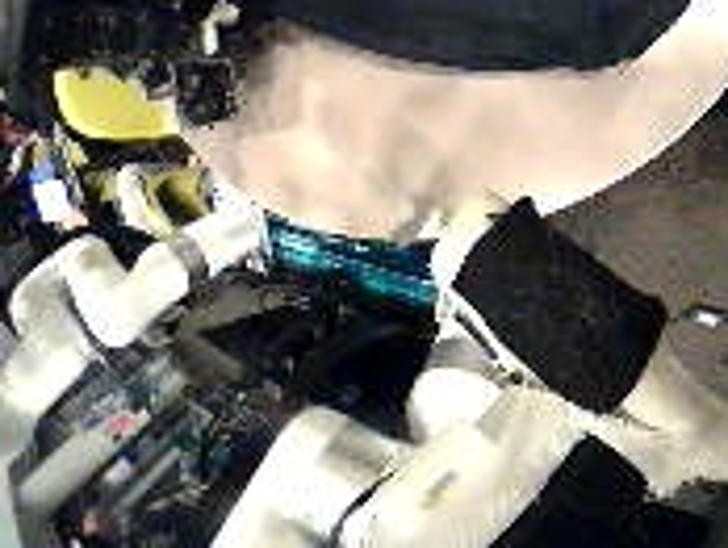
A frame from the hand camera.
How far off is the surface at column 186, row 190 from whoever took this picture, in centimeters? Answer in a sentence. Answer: I'd say 162 centimetres.
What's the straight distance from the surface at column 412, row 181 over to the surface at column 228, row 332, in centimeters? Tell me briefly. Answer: About 40 centimetres apart.
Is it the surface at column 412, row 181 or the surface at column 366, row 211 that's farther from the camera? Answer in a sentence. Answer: The farther one is the surface at column 366, row 211.
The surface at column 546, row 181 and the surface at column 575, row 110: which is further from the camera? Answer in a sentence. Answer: I'd go with the surface at column 546, row 181.
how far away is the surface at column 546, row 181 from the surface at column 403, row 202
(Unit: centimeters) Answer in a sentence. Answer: The distance is about 15 centimetres.
